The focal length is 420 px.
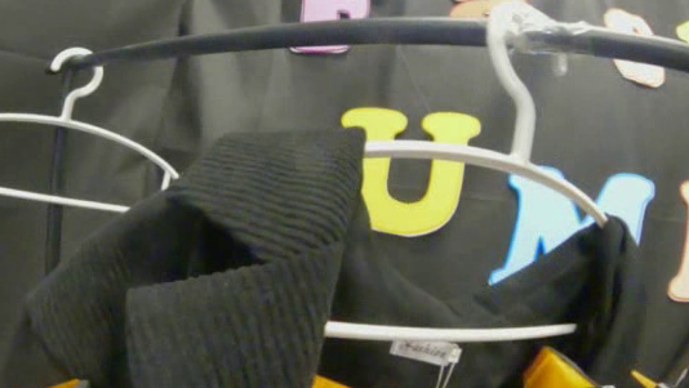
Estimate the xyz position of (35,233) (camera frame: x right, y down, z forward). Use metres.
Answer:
(-0.692, 0.117, 0.741)

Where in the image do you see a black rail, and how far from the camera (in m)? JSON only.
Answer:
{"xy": [337, 39], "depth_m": 0.244}

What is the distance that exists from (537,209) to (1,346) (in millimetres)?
1278

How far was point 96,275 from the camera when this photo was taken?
0.117 meters

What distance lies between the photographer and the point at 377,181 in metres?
0.923

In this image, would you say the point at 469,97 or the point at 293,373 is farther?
the point at 469,97

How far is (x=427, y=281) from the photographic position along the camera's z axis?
0.907 m

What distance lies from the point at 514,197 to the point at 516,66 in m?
0.332

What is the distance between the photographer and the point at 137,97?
976 millimetres

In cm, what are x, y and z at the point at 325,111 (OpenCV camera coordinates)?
(-3.8, -22.1, 97.0)

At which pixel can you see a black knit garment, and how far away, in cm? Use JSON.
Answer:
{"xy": [234, 312], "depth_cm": 9.7}

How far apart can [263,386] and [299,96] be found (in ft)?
3.136

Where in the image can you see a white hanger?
[492, 161]

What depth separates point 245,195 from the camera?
4.63 inches

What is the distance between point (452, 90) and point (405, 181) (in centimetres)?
25.5

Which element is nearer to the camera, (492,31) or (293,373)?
(293,373)

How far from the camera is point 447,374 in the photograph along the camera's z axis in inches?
9.58

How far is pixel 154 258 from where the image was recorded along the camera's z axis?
0.398ft

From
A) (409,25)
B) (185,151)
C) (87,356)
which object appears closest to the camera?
(87,356)

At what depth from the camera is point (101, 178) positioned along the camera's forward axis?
901 millimetres
